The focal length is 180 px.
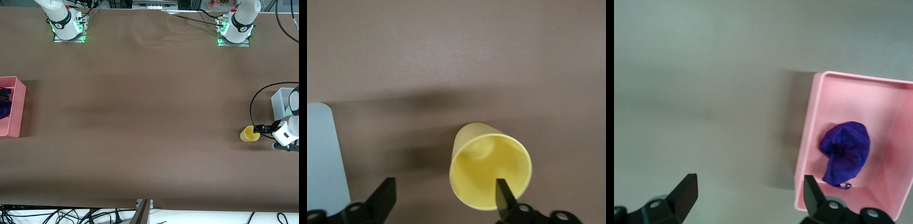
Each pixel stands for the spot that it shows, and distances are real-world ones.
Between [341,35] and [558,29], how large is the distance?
0.875 feet

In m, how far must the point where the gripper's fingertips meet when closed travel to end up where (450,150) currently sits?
0.09

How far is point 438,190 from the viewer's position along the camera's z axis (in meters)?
0.26

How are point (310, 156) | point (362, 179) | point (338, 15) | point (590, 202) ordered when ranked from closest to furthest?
point (310, 156) < point (338, 15) < point (362, 179) < point (590, 202)

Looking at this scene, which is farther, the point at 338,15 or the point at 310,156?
the point at 338,15

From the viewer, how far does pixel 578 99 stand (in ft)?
0.83

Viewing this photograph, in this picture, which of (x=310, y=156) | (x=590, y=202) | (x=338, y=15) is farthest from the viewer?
(x=590, y=202)

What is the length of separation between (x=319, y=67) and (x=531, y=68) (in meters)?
0.26

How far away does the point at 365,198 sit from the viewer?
0.25 meters

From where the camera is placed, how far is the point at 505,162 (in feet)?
0.70

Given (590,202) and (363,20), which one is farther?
(590,202)

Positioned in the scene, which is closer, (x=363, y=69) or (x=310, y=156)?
(x=310, y=156)

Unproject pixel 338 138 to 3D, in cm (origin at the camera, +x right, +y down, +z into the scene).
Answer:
(-15.3, 3.1, 23.1)

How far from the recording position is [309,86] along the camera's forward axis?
0.709 feet

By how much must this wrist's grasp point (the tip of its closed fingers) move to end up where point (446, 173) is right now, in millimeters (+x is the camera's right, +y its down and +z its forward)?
(-7, 22, 91)

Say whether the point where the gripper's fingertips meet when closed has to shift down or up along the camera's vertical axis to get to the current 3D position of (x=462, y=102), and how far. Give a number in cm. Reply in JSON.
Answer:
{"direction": "up", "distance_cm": 7.7}

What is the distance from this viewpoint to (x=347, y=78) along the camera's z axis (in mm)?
219

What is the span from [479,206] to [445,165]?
0.288ft

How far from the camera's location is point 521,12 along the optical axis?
22.2 centimetres

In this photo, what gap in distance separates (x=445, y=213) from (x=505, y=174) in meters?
0.12

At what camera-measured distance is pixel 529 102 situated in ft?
0.81

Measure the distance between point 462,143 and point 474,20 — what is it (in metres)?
0.15

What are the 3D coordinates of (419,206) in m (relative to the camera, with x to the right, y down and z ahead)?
(-0.055, 0.134, 0.262)

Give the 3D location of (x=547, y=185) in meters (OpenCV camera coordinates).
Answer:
(0.137, 0.109, 0.275)

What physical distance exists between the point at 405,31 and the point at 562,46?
201 millimetres

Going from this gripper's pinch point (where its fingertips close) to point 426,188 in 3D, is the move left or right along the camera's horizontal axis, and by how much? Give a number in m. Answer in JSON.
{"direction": "left", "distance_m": 0.035}

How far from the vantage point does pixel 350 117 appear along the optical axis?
0.23m
